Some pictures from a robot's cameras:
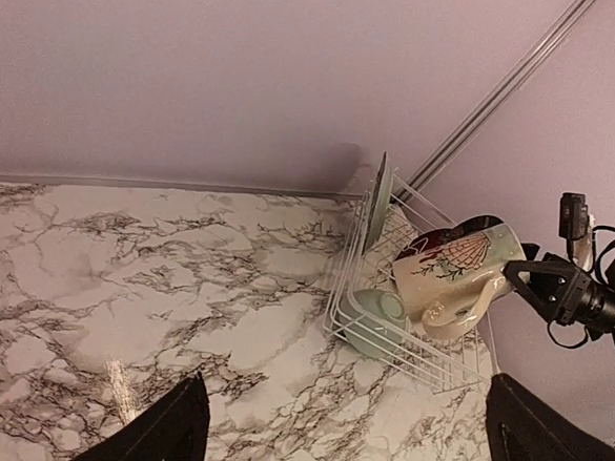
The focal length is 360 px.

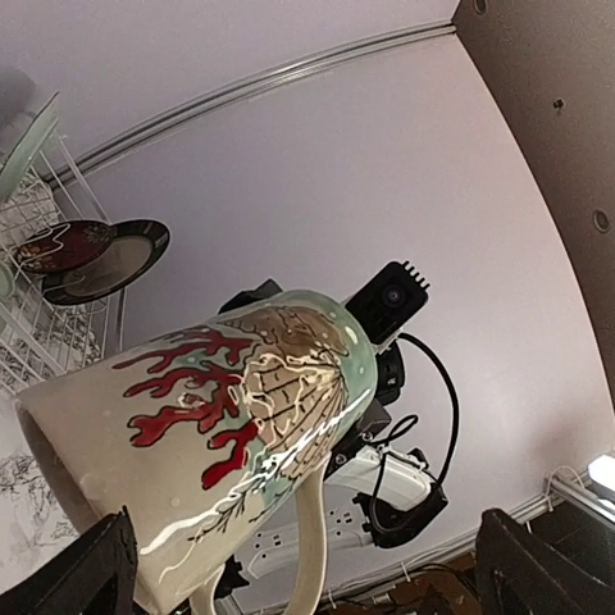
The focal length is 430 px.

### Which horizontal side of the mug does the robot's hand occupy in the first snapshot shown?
left

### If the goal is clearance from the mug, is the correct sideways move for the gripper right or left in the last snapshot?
right

